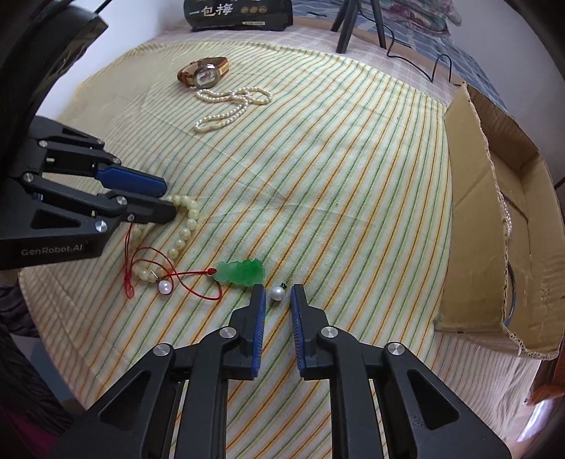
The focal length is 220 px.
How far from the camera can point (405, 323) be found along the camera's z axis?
11.3cm

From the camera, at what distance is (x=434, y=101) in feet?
0.636

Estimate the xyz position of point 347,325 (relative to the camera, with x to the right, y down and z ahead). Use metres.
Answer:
(0.040, 0.053, 0.115)

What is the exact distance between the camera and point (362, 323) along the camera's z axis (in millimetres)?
114

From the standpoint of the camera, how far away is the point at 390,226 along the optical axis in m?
0.134

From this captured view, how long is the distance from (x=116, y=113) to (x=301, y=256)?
0.954ft

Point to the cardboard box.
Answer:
[470,212]

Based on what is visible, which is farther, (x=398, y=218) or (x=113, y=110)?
(x=113, y=110)

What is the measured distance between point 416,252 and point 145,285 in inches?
7.27

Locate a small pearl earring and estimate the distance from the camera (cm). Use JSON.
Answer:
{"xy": [277, 293], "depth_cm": 11.9}

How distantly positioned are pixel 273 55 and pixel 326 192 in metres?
0.228

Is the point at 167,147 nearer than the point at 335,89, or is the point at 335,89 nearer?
the point at 167,147

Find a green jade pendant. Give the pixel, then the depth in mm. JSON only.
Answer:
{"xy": [242, 272], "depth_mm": 125}

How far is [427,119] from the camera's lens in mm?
177

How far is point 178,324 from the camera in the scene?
4.55 inches

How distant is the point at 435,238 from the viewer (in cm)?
13.1

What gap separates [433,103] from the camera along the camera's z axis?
0.192 meters

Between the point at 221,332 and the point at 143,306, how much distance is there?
0.081 meters

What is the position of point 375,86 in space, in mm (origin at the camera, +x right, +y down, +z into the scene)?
(114, -174, 193)

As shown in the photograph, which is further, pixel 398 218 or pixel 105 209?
pixel 398 218
